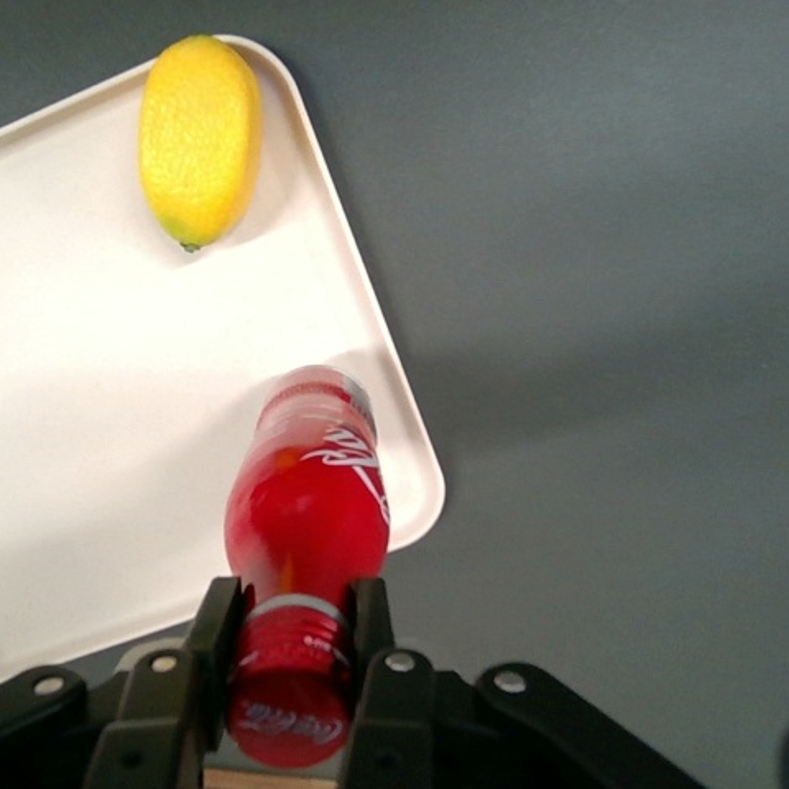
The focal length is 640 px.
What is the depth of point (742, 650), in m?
0.376
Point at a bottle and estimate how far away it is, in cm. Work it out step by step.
Position in the image: (304, 500)
Endpoints: (230, 566), (382, 566)
Span in pixels = 382 - 230 = 152 px
Real span: about 4.1 cm
Distance = focal length * real span / span in pixels = 640 * 4.1 / 152 = 17.3 cm
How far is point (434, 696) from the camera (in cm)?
10.0
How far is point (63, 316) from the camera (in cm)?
30.6
